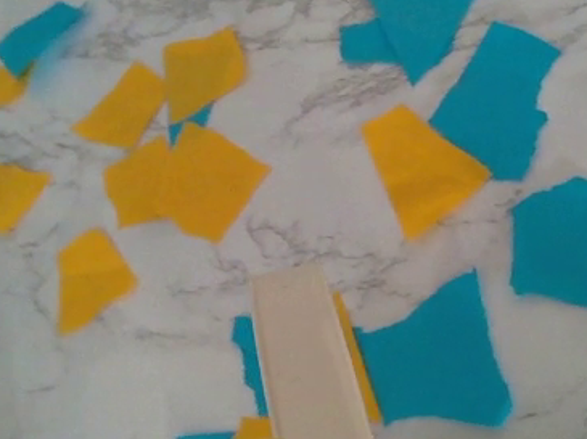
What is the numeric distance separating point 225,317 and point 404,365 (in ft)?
0.325

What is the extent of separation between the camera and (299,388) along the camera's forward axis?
0.157m

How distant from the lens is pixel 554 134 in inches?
12.50

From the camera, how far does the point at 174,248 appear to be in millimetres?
367

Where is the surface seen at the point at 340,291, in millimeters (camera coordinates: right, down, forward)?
(24, 37, 322)

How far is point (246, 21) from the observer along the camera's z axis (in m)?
0.421

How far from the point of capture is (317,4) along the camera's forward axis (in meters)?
0.407

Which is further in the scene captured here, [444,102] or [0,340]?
[0,340]

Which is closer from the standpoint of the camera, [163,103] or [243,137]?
[243,137]

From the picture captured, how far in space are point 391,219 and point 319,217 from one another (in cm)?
4.0

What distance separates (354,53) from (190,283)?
0.166m

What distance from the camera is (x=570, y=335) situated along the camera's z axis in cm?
27.6

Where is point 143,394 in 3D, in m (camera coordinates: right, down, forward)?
(-0.077, 0.091, 0.336)

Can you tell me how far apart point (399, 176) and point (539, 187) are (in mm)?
73

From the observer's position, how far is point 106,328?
36.0cm

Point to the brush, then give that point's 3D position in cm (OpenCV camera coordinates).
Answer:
(312,385), at (0.5, 4.1, 15.7)

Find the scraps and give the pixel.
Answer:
[208,179]

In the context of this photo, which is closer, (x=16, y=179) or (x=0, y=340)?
(x=0, y=340)

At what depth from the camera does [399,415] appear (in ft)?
0.943
